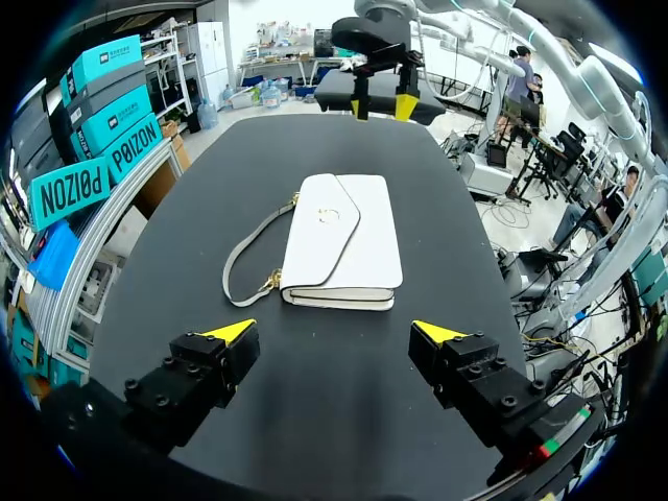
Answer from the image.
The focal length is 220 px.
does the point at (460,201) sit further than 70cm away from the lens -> No
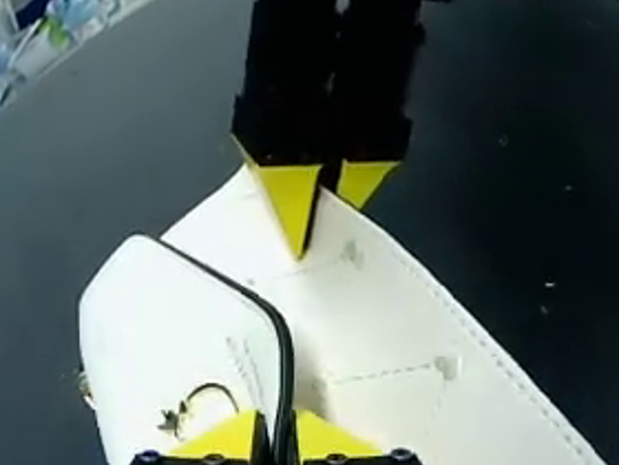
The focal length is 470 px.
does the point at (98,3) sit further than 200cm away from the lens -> Yes
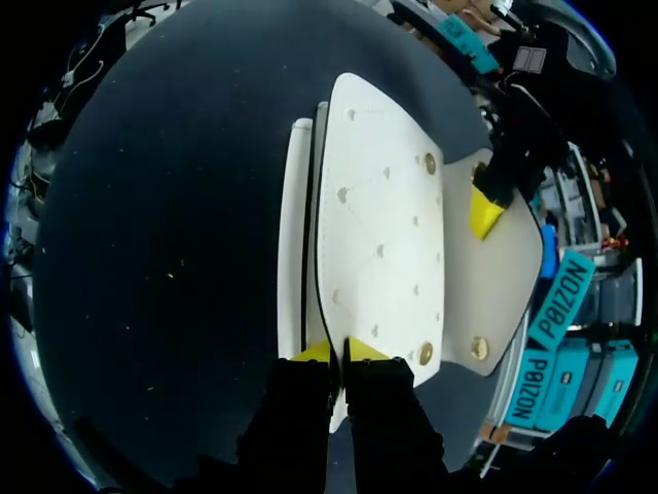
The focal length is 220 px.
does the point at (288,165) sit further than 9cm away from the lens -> Yes
